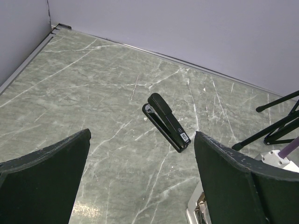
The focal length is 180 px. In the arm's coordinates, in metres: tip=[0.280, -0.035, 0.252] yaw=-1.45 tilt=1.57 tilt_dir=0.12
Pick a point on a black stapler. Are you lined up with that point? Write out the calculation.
Black stapler: pixel (168, 122)
Where the gripper would land if lowered straight down: (106, 203)
Offset right in the image ≈ 0.110 m
Offset up in the image ≈ 0.174 m
Image right, in the arm's axes = (cos(yaw), sin(yaw)) = (cos(-1.45), sin(-1.45)) = (0.121, -0.993)
Image up, in the arm's axes = (-sin(yaw), cos(yaw)) = (0.993, 0.121)
Move = offset right × image right + offset up × image up = 0.110 × (0.121, -0.993) + 0.174 × (0.993, 0.121) = (0.186, -0.088) m
Goal = tip + move = (0.280, -0.035) + (0.186, -0.088) = (0.466, -0.123) m
Length of the move = √(0.186² + (-0.088)²) = 0.206 m
Lined up (within 0.02 m)? 0.206 ≥ 0.02, so no
